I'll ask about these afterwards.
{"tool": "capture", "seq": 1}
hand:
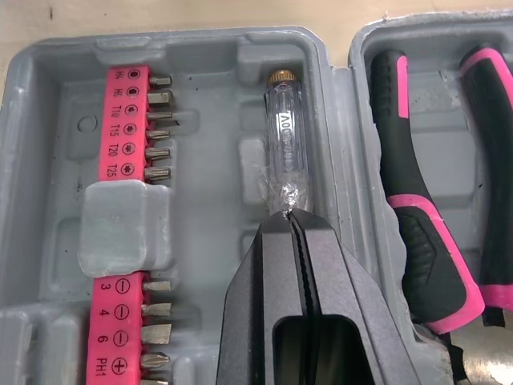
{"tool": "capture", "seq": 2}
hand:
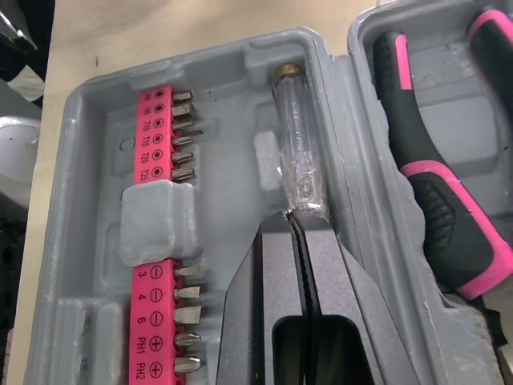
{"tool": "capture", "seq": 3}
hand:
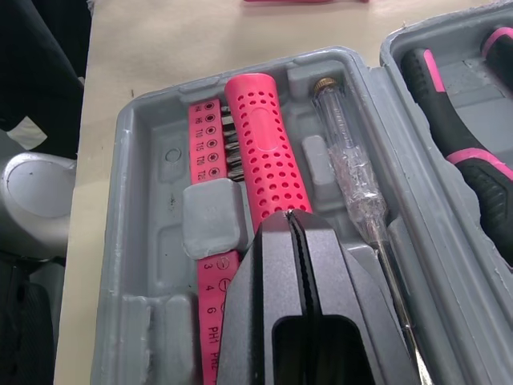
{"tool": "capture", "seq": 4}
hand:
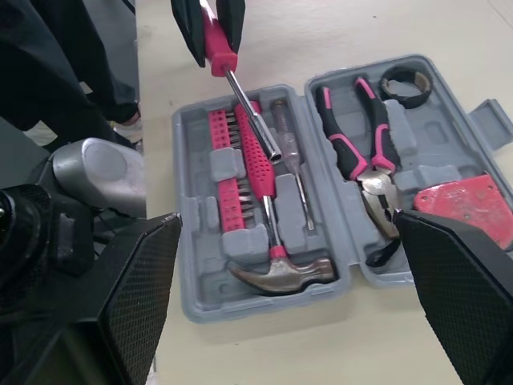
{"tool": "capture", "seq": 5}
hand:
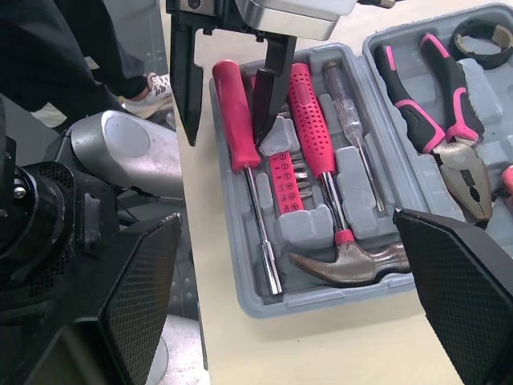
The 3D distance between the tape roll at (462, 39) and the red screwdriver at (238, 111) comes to 19.3 centimetres.
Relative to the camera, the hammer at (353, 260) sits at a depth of 19.4 centimetres.
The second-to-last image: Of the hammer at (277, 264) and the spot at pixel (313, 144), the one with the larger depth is the spot at pixel (313, 144).
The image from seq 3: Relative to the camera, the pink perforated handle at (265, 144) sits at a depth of 12.4 centimetres.
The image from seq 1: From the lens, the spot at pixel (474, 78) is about 12.3 centimetres away.
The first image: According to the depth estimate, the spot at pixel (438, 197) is 11.5 centimetres from the camera.
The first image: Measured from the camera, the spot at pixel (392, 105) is 11.6 centimetres away.
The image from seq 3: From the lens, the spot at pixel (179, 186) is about 14.7 centimetres away.
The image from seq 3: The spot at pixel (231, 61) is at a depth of 19.1 centimetres.
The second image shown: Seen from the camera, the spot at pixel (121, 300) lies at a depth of 11.6 centimetres.
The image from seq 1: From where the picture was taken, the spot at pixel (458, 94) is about 12.7 centimetres away.
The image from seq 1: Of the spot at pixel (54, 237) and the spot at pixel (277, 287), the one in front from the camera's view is the spot at pixel (277, 287).
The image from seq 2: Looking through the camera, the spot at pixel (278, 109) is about 13.4 centimetres away.
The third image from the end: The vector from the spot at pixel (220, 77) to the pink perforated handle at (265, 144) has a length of 5.3 centimetres.
